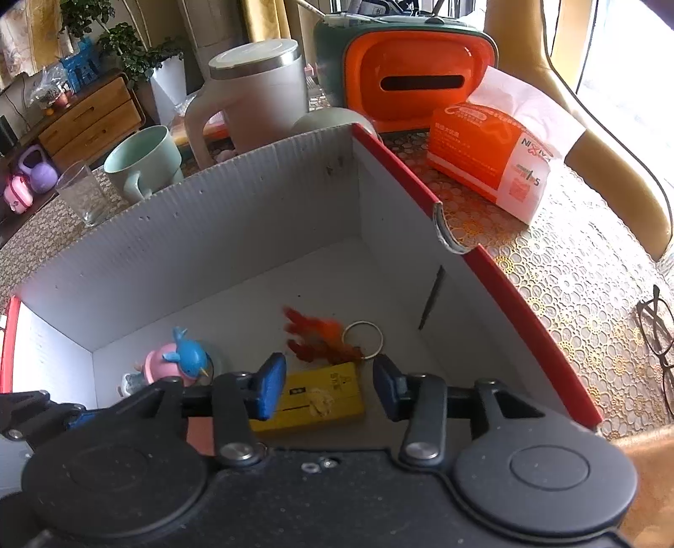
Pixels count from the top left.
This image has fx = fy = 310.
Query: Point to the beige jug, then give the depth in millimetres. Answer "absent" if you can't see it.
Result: (252,97), 227 millimetres
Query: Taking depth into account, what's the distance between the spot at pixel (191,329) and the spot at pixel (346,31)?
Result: The vector from the spot at pixel (191,329) to the spot at pixel (346,31) has a length of 292 millimetres.
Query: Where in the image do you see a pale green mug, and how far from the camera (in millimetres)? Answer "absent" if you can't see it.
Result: (138,164), 244 millimetres
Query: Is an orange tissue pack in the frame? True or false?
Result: true
